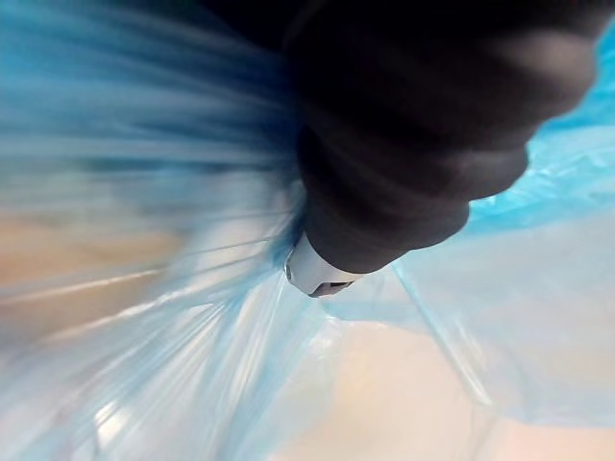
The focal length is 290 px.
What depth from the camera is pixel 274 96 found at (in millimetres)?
116

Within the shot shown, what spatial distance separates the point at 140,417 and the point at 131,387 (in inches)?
1.15

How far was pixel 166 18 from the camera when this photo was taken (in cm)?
8.1

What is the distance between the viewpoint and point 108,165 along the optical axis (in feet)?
0.352

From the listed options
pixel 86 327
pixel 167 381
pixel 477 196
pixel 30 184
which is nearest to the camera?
pixel 477 196

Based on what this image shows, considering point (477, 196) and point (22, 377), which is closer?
point (477, 196)

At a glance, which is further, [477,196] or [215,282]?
[215,282]

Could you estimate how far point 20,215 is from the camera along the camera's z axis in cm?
9.9

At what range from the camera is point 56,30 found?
3.23 inches

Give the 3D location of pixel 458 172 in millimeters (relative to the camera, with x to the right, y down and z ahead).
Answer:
(35, -17, 71)

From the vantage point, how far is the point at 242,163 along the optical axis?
0.417 feet

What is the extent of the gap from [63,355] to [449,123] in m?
0.175

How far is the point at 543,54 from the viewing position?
0.050 metres

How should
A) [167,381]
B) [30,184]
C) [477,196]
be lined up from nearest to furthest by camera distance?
[477,196] → [30,184] → [167,381]

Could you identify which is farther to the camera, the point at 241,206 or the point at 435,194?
the point at 241,206

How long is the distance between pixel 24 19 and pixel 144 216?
69 mm

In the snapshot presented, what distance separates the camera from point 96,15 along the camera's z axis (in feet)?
0.278

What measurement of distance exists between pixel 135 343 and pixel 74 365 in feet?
0.083

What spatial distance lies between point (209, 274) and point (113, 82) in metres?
0.088

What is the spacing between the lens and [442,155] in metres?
0.076

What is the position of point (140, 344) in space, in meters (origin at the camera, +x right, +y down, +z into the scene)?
(-0.093, 0.056, 0.155)

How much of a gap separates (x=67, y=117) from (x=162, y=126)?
0.092ft

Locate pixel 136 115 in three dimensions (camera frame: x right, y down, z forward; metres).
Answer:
(-0.064, -0.045, 0.104)
